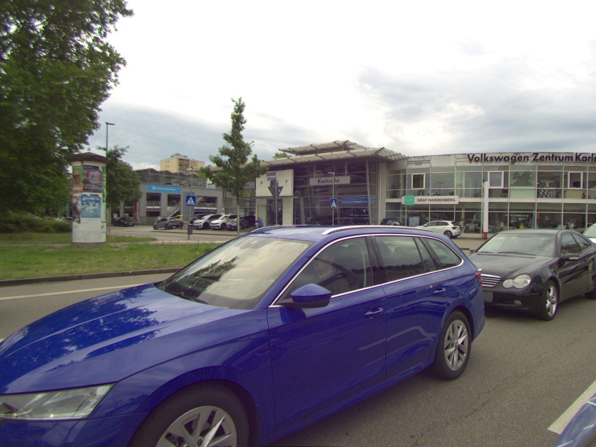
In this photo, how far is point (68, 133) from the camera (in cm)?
2398

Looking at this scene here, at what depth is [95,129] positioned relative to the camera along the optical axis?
89.5ft

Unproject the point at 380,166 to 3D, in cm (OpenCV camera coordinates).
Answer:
(831, -546, 3679)

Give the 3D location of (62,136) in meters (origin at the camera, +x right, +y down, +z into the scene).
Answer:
(-12.55, -4.47, 19.80)

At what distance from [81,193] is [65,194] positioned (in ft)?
24.7

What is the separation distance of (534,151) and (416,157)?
31.5 feet

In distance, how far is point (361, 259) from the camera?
14.0ft

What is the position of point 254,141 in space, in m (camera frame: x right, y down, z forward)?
(-1.99, -3.64, 17.05)

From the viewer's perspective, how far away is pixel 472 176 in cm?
3523

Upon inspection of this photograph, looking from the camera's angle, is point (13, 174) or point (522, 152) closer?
point (13, 174)

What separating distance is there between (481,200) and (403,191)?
7.13 meters

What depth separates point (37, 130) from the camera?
21152 millimetres

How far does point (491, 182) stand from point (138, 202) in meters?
56.1

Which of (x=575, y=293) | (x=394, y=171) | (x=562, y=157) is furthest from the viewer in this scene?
(x=394, y=171)

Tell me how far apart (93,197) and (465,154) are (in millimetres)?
29417

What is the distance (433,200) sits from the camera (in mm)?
33829

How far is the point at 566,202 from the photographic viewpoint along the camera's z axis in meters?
31.2

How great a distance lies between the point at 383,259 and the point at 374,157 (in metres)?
31.2

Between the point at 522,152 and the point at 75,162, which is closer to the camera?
the point at 75,162

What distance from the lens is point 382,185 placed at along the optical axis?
36767 mm

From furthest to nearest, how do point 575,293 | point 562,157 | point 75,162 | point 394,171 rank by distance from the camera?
point 394,171, point 562,157, point 75,162, point 575,293

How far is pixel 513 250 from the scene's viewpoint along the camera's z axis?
268 inches

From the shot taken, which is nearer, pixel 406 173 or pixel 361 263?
pixel 361 263
